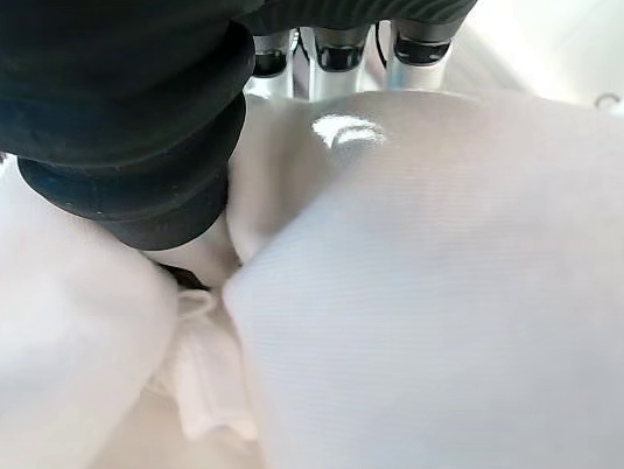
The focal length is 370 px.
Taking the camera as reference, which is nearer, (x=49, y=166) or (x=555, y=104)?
(x=49, y=166)

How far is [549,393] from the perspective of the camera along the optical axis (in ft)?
0.224

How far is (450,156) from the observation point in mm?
79

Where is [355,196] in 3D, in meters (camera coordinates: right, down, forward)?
(0.009, -0.008, 0.081)

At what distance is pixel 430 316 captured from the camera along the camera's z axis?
75mm

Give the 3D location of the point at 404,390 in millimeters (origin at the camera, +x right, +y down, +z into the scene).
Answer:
(18, 30, 74)

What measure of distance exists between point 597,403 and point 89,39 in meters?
0.093

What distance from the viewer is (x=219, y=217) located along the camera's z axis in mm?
83

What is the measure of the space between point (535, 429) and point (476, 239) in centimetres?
3.4

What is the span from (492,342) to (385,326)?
0.019 meters

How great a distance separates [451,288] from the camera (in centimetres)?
7.4

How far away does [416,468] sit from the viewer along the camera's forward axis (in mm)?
70

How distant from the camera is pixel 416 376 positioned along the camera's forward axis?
2.91 inches

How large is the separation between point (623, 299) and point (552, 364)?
0.016 m

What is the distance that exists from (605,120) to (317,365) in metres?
0.076

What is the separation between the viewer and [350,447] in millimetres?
75

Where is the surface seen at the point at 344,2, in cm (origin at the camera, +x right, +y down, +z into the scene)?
(0.6, -4.7, 7.7)

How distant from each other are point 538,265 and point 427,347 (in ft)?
0.081

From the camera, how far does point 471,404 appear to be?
0.071 meters
